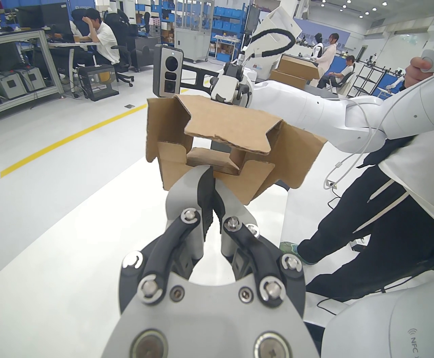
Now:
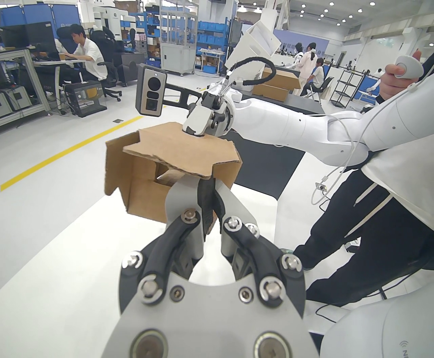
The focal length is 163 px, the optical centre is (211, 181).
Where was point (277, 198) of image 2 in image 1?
[287, 189]
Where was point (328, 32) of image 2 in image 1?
[349, 24]
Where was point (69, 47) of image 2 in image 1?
[83, 30]
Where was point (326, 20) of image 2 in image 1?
[348, 11]
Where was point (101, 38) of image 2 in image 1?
[115, 21]
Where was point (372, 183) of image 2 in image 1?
[389, 179]
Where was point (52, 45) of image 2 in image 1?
[67, 26]
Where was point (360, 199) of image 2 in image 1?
[375, 195]
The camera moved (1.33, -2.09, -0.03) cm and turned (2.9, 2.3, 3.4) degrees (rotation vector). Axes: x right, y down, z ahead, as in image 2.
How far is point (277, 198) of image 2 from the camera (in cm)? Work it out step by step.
Same point in image 1: (287, 189)
Lens distortion: small
With the camera's turn undone = (287, 189) rotated by (-2.9, -2.3, -3.4) degrees = (280, 193)
Shift in y = 193 - 198 = -5 px, too small to triangulate
Estimated depth ≈ 136.7 cm
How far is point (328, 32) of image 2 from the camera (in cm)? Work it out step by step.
Same point in image 1: (349, 24)
Lens distortion: too large to triangulate
Estimated depth ≈ 531.6 cm
